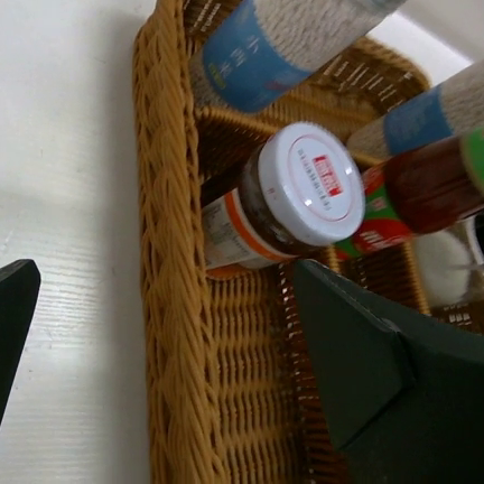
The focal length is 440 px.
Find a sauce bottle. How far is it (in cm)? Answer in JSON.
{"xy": [430, 186], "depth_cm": 24.1}
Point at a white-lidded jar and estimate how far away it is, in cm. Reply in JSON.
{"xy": [296, 201], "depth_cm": 19.7}
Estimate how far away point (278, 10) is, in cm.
22.5
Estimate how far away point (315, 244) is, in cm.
20.8
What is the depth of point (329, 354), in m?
0.116
